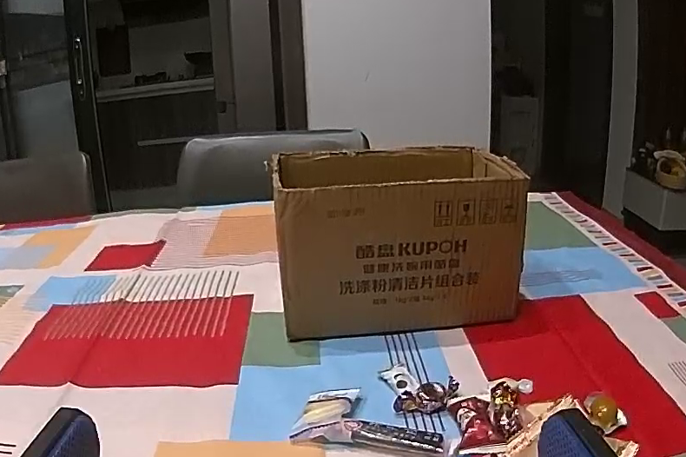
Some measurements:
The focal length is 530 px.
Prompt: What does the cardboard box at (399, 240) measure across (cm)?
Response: roughly 22.7 cm

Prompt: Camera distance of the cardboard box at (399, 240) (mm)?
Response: Maybe 465 mm.

